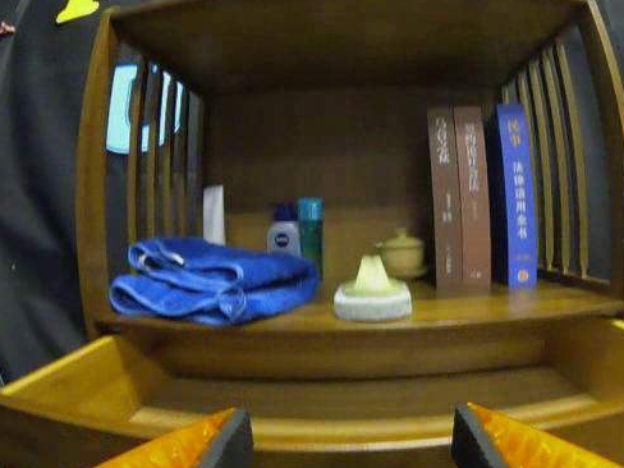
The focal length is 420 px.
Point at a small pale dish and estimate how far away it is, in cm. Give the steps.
Pixel: (371, 294)
Edges: (338, 287), (407, 287)
Size in the image = 407 - 338 = 69 px
Actual size: about 6.5 cm
Depth = focal length * actual size / size in the image = 420 * 6.5 / 69 = 39.6 cm
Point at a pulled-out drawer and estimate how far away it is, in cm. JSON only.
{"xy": [365, 413], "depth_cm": 37.6}
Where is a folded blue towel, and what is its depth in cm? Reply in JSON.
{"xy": [211, 280], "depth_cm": 38.7}
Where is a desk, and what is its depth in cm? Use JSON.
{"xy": [475, 310], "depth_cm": 39.2}
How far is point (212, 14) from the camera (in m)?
0.383
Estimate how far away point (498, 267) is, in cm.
54.7
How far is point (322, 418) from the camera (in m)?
0.370
